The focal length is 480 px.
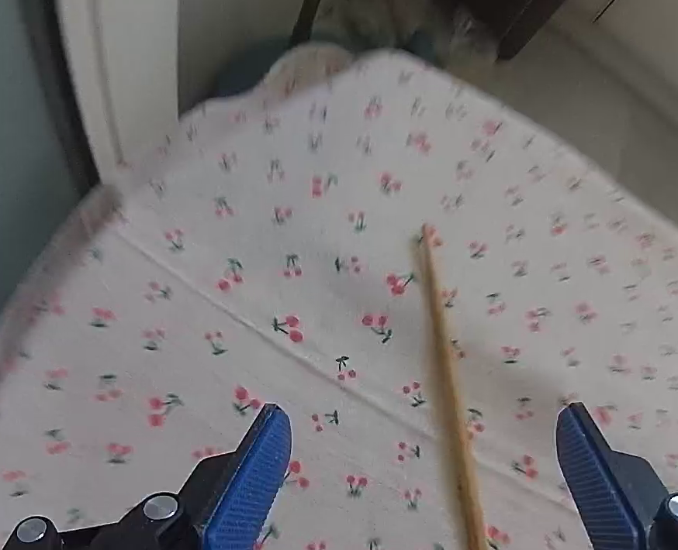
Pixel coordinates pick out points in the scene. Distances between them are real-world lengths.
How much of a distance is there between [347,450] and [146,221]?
16.9 centimetres

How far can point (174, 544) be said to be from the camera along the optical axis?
7.0cm

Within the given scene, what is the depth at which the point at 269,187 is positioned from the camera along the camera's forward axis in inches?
11.26

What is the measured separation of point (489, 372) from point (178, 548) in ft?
0.744

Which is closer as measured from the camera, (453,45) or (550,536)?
(550,536)

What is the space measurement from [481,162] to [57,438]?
1.047 ft

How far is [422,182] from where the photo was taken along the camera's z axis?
308 millimetres

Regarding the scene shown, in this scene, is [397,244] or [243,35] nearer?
[397,244]

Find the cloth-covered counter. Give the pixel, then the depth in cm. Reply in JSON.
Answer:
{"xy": [155, 330], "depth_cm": 23.9}

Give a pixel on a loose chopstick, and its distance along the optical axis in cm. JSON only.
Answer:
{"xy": [455, 431], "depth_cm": 24.9}

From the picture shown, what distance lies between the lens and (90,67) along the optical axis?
0.199m

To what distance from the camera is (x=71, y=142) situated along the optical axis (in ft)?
0.799

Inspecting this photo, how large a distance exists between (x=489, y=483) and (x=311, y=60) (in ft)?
1.401

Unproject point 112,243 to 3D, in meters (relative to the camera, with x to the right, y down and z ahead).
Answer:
(-0.130, -0.018, 0.251)

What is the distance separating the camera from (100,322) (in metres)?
0.233

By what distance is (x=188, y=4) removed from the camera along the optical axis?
0.398 metres

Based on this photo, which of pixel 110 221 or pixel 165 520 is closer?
pixel 165 520

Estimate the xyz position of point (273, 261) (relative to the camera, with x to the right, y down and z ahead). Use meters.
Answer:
(-0.037, -0.008, 0.268)

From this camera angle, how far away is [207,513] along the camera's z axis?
0.075 meters
